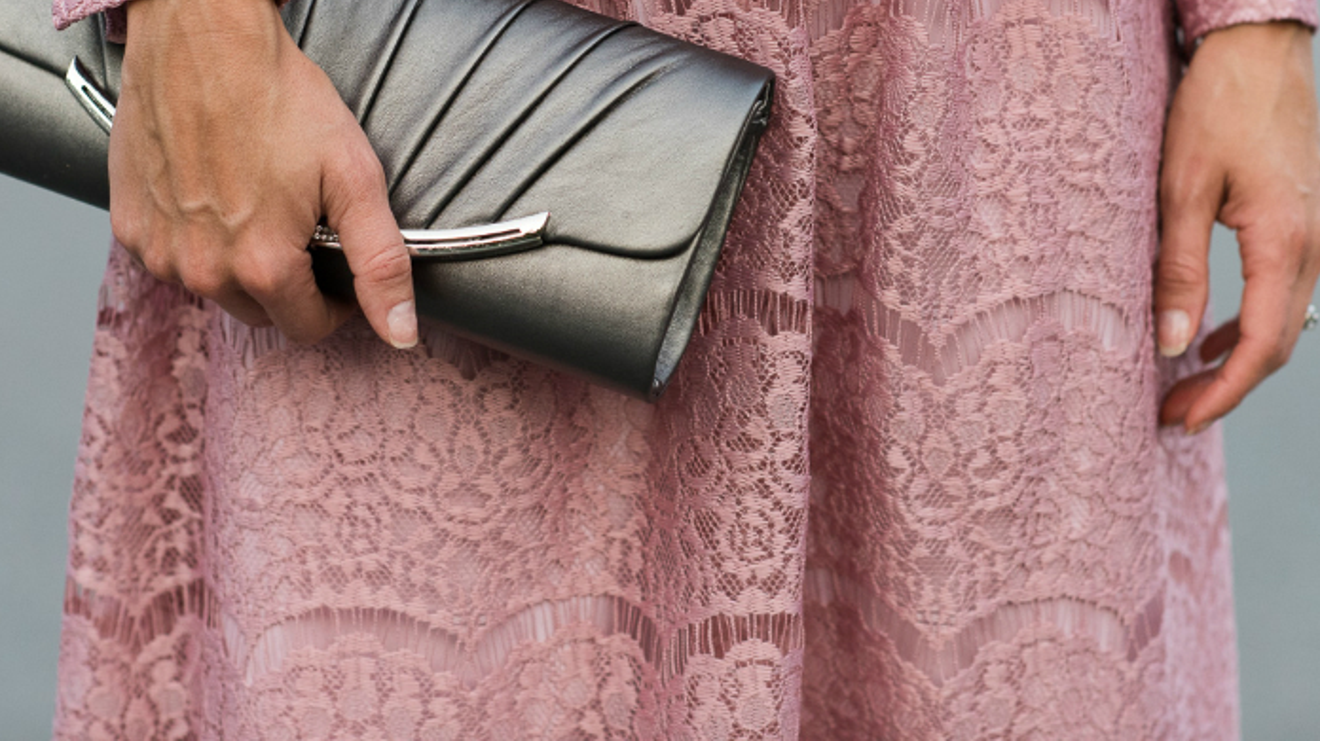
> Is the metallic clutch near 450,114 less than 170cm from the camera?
yes
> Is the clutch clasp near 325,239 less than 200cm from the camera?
yes
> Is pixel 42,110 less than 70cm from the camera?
no
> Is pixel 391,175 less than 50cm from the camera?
no
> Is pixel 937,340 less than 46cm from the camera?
no
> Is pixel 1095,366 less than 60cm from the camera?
no
